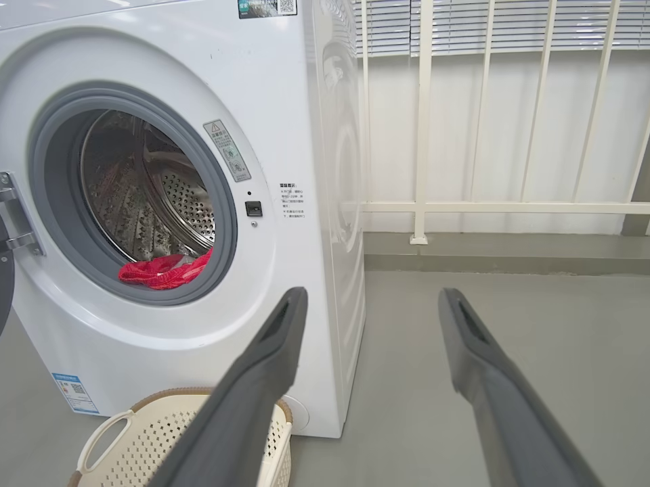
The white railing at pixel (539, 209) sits 127 cm from the camera.
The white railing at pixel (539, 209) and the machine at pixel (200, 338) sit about 132 cm from each other.
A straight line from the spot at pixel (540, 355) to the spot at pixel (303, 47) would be 88 cm long.
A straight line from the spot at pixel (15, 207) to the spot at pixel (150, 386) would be 38 cm long.
